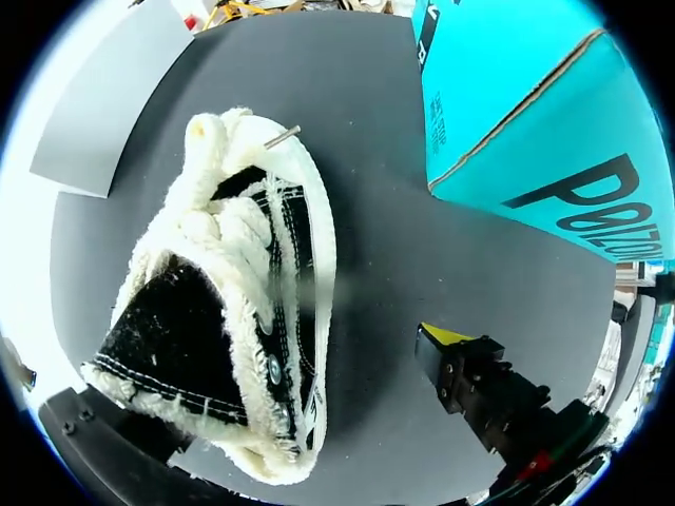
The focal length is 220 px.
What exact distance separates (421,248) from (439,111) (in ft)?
0.317

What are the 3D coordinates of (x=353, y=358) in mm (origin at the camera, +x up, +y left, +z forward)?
(-75, -10, 142)

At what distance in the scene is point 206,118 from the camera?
67 millimetres

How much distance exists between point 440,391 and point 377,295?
0.258 ft

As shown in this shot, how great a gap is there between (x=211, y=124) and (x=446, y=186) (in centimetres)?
13.2

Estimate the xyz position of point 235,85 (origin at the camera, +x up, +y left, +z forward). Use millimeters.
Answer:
(164, 103, 159)

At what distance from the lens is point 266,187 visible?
0.282 feet

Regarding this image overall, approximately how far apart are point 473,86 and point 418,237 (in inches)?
4.07

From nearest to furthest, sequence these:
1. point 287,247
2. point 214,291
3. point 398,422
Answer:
1. point 214,291
2. point 287,247
3. point 398,422

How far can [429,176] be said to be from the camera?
0.455 feet

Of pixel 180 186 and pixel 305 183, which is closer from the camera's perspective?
pixel 180 186

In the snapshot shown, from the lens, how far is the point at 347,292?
0.476 ft

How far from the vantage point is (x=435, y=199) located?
0.483 feet

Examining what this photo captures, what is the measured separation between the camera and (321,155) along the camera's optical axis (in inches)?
5.95

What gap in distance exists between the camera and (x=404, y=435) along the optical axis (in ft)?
0.447

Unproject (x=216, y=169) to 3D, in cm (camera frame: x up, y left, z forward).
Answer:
(3.2, 4.8, 7.4)

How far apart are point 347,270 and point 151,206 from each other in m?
0.192

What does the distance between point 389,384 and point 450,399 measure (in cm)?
8.6

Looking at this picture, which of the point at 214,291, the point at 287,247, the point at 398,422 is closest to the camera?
the point at 214,291

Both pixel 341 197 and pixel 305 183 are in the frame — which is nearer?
pixel 305 183

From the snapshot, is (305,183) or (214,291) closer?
(214,291)

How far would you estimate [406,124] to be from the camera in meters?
0.151

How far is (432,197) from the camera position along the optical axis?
0.147 m
